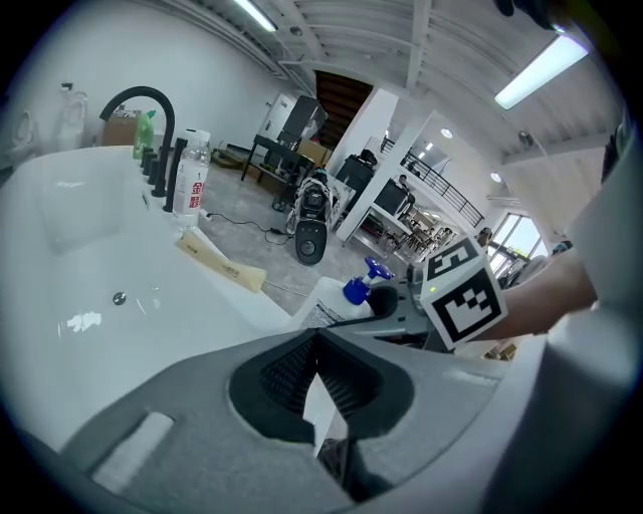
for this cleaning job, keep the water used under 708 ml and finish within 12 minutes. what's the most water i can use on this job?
you need to keep it under 708 ml.
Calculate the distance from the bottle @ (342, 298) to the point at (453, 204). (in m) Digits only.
9.13
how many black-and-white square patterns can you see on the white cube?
two
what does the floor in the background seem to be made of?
concrete
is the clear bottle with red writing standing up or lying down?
standing upright
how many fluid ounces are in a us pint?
there are 16 us fluid ounces in a us pint.
